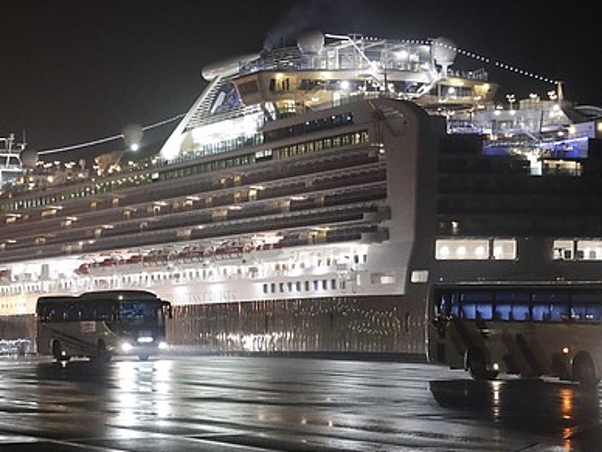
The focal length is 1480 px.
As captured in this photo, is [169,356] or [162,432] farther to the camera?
[169,356]

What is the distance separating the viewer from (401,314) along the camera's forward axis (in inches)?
2403

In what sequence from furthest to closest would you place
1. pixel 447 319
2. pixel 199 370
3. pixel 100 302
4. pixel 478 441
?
pixel 100 302 > pixel 199 370 > pixel 447 319 > pixel 478 441

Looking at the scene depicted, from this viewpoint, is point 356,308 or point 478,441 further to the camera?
point 356,308

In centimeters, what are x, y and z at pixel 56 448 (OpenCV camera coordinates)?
(-324, 294, 1965)

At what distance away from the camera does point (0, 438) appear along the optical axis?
21270mm

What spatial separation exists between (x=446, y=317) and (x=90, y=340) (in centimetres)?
2213

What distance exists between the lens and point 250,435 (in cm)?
2146

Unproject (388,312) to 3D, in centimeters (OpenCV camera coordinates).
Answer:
(365, 362, 6172)

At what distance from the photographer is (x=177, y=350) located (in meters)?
78.0

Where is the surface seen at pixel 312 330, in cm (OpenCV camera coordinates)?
(52, 469, 6685)

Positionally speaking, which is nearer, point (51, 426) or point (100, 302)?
point (51, 426)

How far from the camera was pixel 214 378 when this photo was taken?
1615 inches

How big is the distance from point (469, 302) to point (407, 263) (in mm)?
41114

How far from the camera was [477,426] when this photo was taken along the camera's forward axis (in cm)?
2309

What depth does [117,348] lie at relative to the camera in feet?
190

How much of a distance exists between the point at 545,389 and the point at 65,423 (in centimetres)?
1357

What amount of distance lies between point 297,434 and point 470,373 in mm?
18300

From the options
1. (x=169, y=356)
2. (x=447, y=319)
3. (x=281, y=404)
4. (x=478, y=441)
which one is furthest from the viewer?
(x=169, y=356)

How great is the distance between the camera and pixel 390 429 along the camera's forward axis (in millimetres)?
22355

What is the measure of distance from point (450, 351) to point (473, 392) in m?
7.19

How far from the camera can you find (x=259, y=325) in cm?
7164

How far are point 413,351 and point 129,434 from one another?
38871 millimetres
